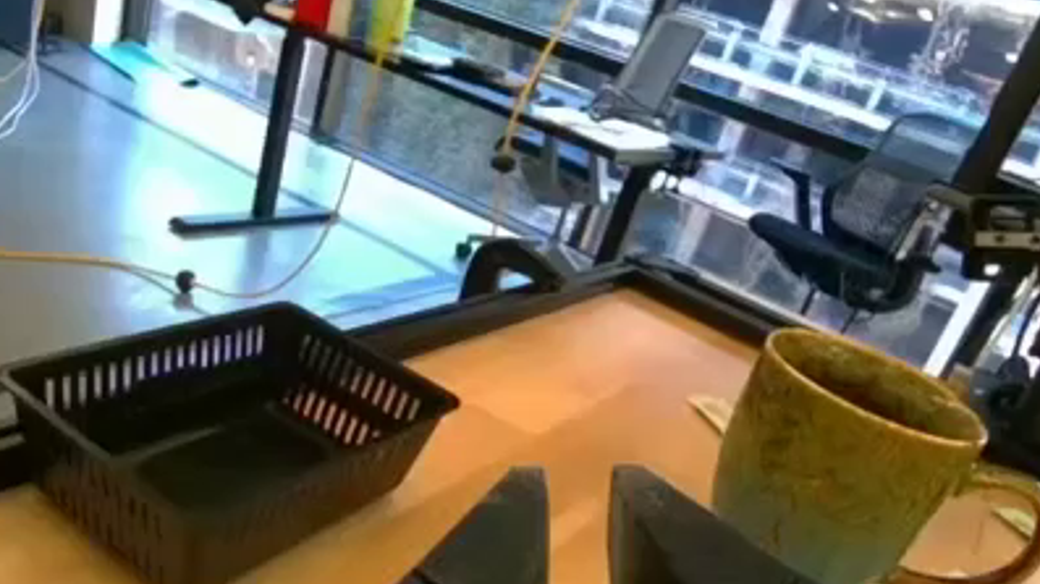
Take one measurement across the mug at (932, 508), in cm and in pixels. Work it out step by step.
True span: about 14.4 cm
Opposite edges: (737, 411), (1039, 562)
Span in the image = sqrt((1039 - 737)^2 + (562 - 411)^2) = 338 px
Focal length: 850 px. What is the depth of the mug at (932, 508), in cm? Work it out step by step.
Depth = focal length * true span / span in the image = 850 * 14.4 / 338 = 36.2 cm
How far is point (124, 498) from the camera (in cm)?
28.5
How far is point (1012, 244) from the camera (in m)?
0.543
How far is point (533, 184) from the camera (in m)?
3.122
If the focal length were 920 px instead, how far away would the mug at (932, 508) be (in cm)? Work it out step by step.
Depth = focal length * true span / span in the image = 920 * 14.4 / 338 = 39.2 cm
